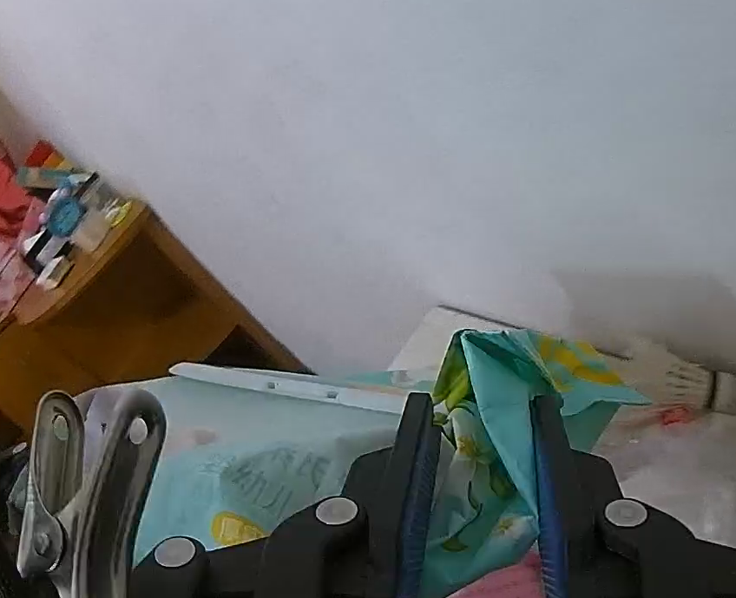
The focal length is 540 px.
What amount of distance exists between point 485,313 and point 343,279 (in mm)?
219

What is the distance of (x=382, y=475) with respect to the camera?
0.305 ft

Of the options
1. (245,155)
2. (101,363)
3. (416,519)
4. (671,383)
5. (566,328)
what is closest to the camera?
(416,519)

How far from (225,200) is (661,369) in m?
0.551

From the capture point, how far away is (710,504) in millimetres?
214

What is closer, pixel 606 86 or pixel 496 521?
pixel 496 521

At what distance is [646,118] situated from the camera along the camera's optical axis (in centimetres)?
18.9

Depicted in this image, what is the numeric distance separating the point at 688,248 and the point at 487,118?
12.1 cm

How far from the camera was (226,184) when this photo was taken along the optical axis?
0.604 meters

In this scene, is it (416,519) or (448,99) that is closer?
(416,519)

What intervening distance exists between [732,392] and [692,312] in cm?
5.3

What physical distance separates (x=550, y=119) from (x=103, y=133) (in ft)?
2.798

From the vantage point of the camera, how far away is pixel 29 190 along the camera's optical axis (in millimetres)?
1280

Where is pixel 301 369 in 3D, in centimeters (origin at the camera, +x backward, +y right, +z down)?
(-140.7, -17.9, 18.5)

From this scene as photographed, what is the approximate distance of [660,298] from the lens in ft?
0.885

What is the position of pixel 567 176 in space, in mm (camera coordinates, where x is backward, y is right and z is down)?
(-248, 98, -61)

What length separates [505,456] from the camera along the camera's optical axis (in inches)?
4.12

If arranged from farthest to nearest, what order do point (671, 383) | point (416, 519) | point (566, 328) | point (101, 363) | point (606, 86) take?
point (101, 363) > point (566, 328) > point (671, 383) > point (606, 86) > point (416, 519)

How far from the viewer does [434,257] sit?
41.1 centimetres

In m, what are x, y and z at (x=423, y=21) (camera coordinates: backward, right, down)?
(-0.227, 0.021, -0.130)

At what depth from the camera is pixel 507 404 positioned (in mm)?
115

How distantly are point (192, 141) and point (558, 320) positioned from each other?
0.435 meters

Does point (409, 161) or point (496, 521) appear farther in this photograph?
point (409, 161)
